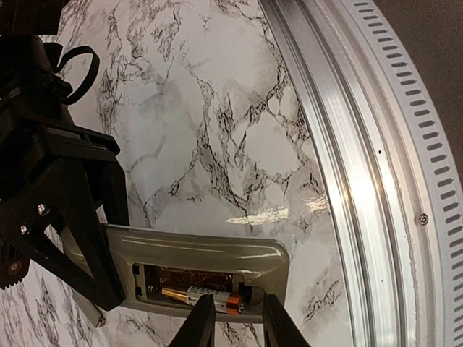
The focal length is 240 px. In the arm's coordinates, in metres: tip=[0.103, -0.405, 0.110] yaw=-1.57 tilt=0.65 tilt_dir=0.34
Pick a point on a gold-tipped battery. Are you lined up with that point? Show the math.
Gold-tipped battery: at (227, 303)
Where the gripper would land if lowered vertically: (246, 295)
Gap right in the image ≈ -0.008 m
Gap up in the image ≈ -0.003 m
Image right, in the arm's axes = (cos(yaw), sin(yaw)) = (cos(-1.57), sin(-1.57)) = (0.001, -1.000)
Image up, in the arm's axes = (-sin(yaw), cos(yaw)) = (1.000, 0.001)
Move = gap right × image right + gap up × image up = -0.008 × (0.001, -1.000) + (-0.003) × (1.000, 0.001) = (-0.003, 0.008) m
Target = tip + move = (0.103, -0.405) + (-0.003, 0.008) = (0.100, -0.397) m
Length of the move = √((-0.003)² + 0.008²) = 0.009 m
Lined up (within 0.02 m)? 0.009 < 0.02, so yes
